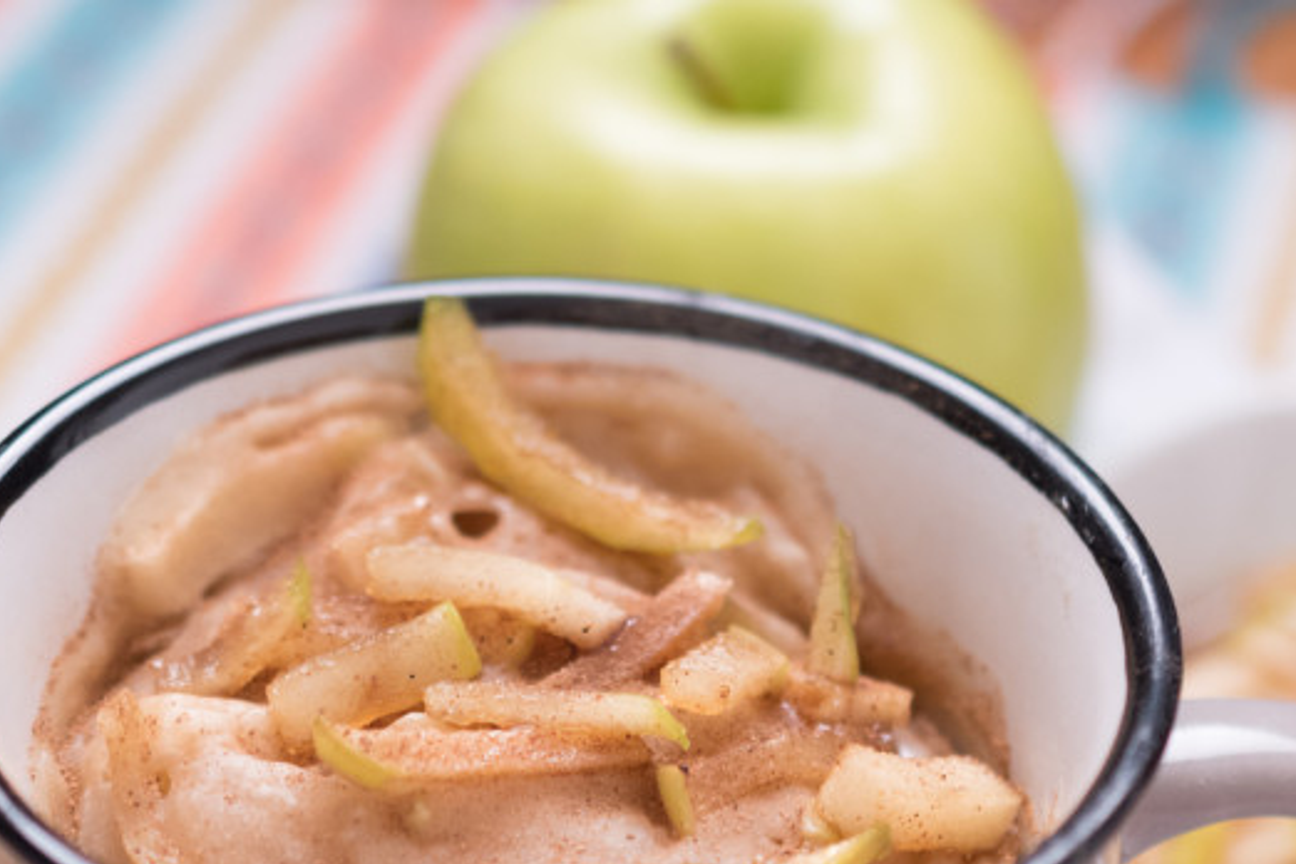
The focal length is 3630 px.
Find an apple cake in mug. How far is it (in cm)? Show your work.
Pixel: (517, 688)
Edges: (85, 629), (1001, 756)
Span in the image = √((1001 − 85)² + (756 − 629)²) = 925 px
True span ≈ 6.3 cm
Distance from the camera = focal length × true span / span in the image = 3630 × 6.3 / 925 = 24.7 cm
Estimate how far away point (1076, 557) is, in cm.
24.5
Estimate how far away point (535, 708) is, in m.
0.24
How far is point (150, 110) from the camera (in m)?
0.49
